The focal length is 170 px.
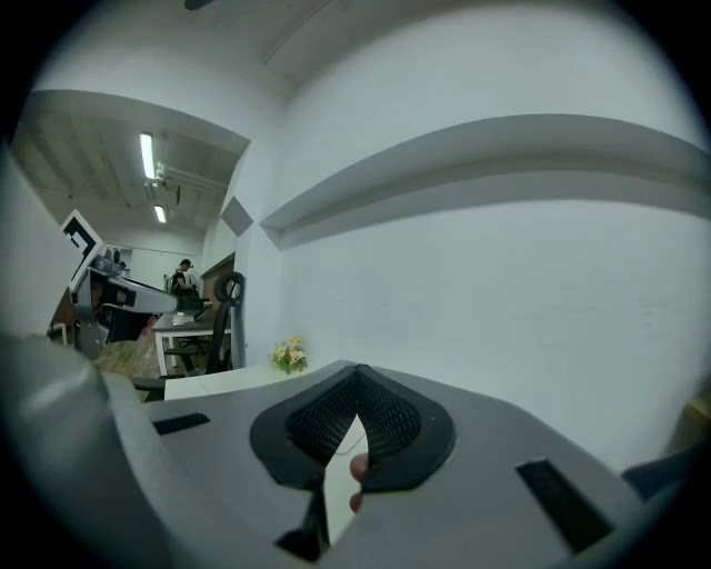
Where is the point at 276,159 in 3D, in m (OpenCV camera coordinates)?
(-0.533, -0.819, 0.891)

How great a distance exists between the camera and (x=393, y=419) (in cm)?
7.1

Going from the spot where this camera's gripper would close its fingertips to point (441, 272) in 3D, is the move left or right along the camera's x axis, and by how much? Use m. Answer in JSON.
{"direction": "right", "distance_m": 0.246}

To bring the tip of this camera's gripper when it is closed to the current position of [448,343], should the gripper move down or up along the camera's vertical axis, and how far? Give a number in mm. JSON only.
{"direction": "down", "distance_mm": 113}

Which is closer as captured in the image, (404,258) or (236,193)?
(404,258)

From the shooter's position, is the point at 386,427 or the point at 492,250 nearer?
the point at 386,427

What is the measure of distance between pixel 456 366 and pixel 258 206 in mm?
1239

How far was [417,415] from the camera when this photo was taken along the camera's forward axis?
5.9 centimetres

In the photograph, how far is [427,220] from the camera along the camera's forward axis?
0.48 m

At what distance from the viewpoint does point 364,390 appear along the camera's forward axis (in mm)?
94

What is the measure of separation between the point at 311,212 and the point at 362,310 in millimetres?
567

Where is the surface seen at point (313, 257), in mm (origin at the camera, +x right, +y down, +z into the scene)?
(-211, -130, 795)

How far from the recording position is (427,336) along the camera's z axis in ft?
1.50

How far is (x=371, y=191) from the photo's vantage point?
24.14 inches

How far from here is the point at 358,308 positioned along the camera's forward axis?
613 millimetres

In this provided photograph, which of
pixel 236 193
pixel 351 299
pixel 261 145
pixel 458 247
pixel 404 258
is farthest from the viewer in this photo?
pixel 261 145

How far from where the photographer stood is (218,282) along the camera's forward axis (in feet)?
2.30

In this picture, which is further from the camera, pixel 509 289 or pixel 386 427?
pixel 509 289

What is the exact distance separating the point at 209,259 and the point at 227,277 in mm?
2957

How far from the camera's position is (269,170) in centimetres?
92.8

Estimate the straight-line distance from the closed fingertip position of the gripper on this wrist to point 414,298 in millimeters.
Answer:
423

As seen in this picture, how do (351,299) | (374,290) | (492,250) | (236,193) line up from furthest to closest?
(236,193) → (351,299) → (374,290) → (492,250)

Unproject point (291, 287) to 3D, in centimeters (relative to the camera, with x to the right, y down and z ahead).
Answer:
(-36.5, 1.8, 89.7)

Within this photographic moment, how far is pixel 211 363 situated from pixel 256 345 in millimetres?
291

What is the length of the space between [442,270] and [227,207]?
127.5 centimetres

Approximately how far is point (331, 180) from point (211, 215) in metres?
5.04

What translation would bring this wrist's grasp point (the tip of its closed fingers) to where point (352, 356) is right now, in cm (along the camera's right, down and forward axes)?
(-1.1, 22.3, 50.5)
